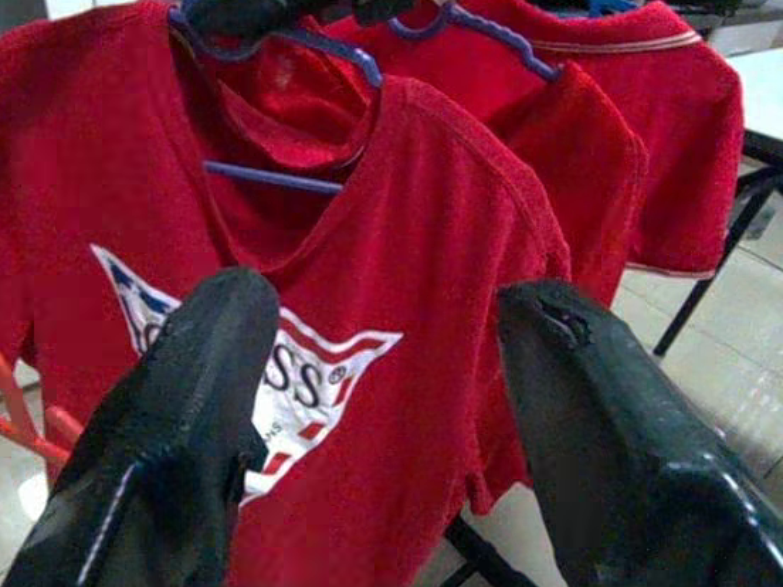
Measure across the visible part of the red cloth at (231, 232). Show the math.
Real size: about 41.2 cm
Endpoints: (21, 28), (500, 492)
Apparent size = sqrt((500 - 21)^2 + (492 - 28)^2) = 667 px
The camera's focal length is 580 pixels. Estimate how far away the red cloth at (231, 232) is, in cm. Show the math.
Depth = focal length * real size / apparent size = 580 * 41.2 / 667 = 35.8 cm
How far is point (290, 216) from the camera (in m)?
0.33
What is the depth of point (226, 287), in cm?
9.2
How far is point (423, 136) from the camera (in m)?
0.28
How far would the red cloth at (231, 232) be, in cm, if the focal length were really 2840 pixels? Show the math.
Depth = focal length * real size / apparent size = 2840 * 41.2 / 667 = 175.4 cm
